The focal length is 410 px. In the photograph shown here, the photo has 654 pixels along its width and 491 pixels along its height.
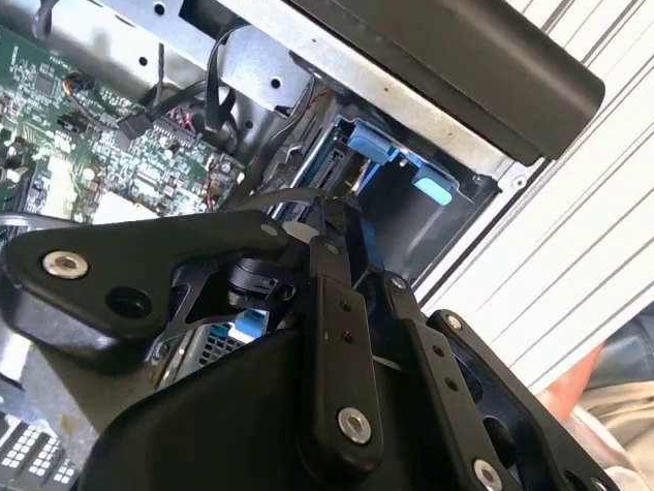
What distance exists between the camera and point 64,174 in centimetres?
30.4

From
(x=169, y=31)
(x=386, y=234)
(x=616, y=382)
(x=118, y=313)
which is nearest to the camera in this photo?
(x=118, y=313)

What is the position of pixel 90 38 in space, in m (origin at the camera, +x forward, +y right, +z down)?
(0.273, -0.160, -0.140)

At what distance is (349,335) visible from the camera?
0.275 feet

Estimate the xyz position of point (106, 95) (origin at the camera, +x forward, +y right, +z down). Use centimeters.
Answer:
(27.8, -15.2, -10.3)

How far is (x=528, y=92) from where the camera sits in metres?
0.136

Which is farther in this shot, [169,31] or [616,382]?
[616,382]

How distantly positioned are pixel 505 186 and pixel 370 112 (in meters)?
0.059

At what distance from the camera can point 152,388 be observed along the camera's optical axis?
68 millimetres

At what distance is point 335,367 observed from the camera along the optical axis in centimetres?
7.3

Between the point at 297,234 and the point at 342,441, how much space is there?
69 mm

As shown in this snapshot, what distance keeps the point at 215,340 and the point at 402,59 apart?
0.203m

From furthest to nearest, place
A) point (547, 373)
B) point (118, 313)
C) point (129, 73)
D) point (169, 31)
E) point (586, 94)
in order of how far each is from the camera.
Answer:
1. point (547, 373)
2. point (129, 73)
3. point (169, 31)
4. point (586, 94)
5. point (118, 313)

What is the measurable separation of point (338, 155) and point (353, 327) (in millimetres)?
96

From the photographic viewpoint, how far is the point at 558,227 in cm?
34.6

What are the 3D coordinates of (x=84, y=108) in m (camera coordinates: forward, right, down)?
(0.277, -0.167, -0.094)

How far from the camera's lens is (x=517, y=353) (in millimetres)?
412

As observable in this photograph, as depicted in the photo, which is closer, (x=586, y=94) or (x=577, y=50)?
(x=586, y=94)

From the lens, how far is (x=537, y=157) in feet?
0.485

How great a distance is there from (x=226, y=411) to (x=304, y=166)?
0.122 meters

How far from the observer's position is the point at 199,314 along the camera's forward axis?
10.0 cm

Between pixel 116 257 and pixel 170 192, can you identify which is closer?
pixel 116 257

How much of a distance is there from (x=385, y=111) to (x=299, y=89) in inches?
3.08
